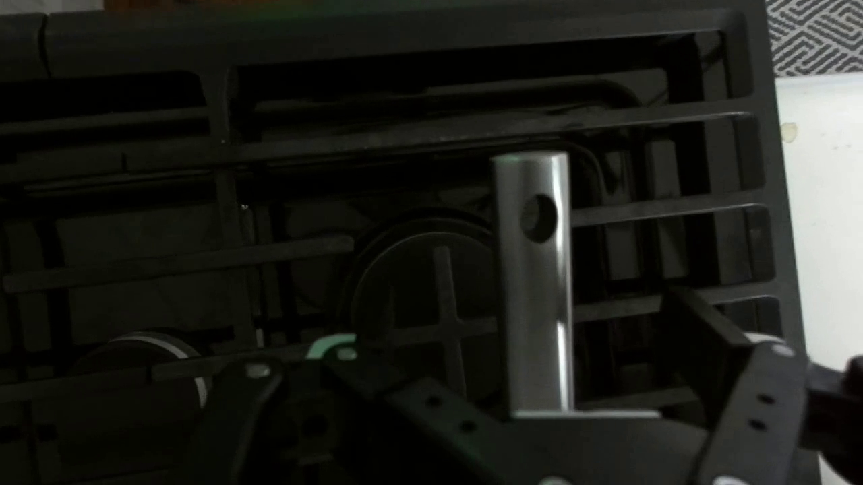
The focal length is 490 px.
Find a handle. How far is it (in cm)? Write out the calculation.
Pixel: (537, 296)
Endpoints: (501, 286), (571, 281)
Span in pixels = sqrt((571 - 501)**2 + (286 - 281)**2) = 70 px
True span ~ 2.2 cm
Depth = focal length * true span / span in pixels = 490 * 2.2 / 70 = 15.4 cm
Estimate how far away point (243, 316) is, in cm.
24.7
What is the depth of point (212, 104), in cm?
24.6
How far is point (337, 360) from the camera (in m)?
0.112
